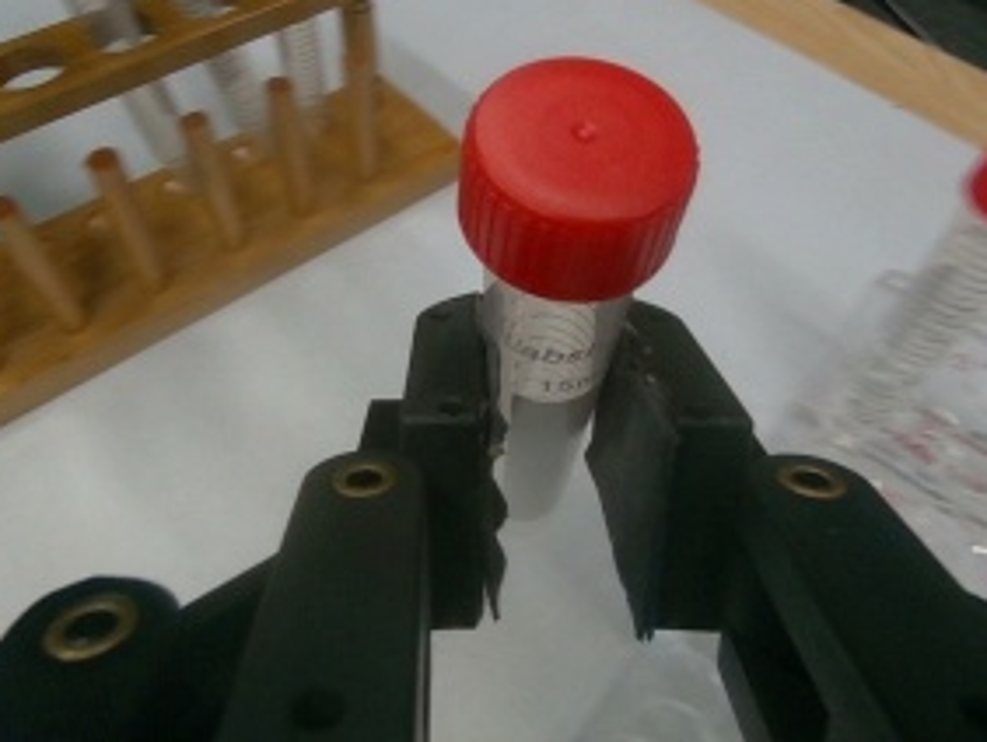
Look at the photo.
the red screw cap near (579, 138) - width ... 16 mm
the red screw cap near (579, 138) depth estimate ... 53 mm
